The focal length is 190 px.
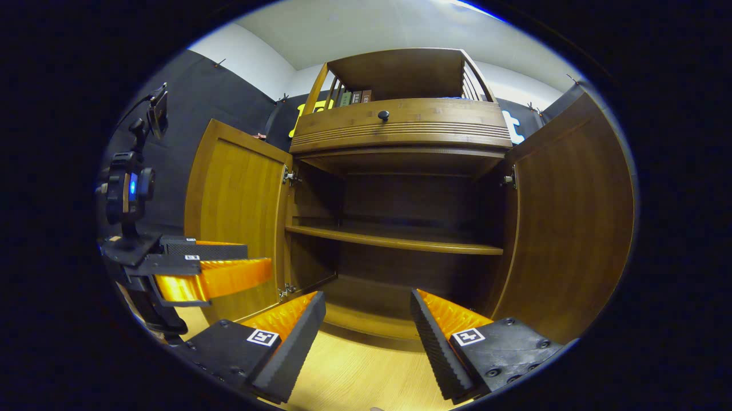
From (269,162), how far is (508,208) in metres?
0.556

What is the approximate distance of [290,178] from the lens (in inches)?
19.03

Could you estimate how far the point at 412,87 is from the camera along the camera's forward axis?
671 millimetres

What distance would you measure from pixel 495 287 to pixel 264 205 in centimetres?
57.4

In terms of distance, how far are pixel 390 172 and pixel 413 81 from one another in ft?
1.746

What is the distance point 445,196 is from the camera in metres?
0.648

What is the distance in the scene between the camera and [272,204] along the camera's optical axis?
43.2cm

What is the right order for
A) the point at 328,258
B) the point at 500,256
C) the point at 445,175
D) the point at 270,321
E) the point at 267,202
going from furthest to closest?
the point at 328,258
the point at 445,175
the point at 267,202
the point at 500,256
the point at 270,321

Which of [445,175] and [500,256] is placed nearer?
[500,256]

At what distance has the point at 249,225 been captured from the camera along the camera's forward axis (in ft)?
1.186

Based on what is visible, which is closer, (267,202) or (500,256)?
(500,256)

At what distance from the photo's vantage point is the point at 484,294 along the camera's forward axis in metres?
0.332

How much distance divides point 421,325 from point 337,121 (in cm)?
50.5

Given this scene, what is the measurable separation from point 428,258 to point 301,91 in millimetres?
2069

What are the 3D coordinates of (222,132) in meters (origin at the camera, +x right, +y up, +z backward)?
(-0.289, 0.176, -0.245)

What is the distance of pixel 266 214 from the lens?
16.30 inches

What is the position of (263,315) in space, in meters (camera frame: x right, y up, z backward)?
(-0.070, -0.081, -0.089)

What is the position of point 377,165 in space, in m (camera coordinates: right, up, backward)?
(0.032, 0.157, -0.546)

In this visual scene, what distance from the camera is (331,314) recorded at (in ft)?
1.492

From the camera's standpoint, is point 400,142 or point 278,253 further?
point 278,253

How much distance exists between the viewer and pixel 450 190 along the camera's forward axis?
64.2 cm

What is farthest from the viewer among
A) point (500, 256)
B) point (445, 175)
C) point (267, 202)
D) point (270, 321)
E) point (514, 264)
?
point (445, 175)

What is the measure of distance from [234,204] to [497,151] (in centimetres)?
57.0
